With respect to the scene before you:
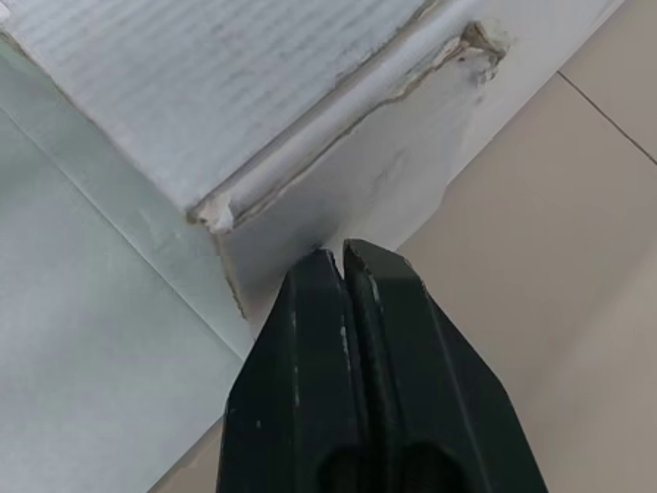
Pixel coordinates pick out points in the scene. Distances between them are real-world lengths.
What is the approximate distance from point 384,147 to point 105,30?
4.3 cm

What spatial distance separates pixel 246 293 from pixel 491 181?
0.365ft

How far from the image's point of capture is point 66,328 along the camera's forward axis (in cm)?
14.5

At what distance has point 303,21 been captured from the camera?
0.240ft

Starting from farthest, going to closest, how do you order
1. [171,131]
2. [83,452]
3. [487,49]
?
[83,452], [487,49], [171,131]

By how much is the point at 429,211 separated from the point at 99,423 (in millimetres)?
98

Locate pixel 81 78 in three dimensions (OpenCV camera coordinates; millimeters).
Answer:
(-30, -21, 68)

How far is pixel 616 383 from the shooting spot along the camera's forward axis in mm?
160

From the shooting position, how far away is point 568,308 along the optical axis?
0.545ft

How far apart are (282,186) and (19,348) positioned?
0.106 m

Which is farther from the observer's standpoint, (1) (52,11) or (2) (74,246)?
(2) (74,246)

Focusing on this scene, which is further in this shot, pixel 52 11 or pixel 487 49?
pixel 487 49

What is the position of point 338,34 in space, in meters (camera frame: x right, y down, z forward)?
(0.001, -0.027, 0.073)

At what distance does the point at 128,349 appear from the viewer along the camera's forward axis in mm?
145

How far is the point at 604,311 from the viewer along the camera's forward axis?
16.8 centimetres

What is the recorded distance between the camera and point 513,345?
0.524 ft

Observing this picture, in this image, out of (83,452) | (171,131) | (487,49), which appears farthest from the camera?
(83,452)

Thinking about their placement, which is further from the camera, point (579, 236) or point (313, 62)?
point (579, 236)

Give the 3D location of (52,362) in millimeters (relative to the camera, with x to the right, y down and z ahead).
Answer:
(-69, 29, 141)

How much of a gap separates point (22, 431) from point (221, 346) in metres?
0.051

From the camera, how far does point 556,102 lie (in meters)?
0.187

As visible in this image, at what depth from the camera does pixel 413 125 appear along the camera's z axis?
0.302 feet
